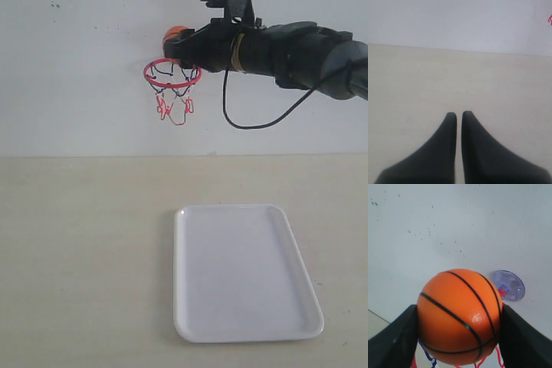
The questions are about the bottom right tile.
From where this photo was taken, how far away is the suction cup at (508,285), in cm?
22.0 cm
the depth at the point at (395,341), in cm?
7.7 cm
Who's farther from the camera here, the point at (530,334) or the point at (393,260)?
the point at (393,260)
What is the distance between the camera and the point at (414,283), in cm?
34.3 cm
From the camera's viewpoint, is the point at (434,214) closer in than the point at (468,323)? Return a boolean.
false
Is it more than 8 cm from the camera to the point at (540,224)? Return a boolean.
true
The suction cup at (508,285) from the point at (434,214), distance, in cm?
12.5 cm
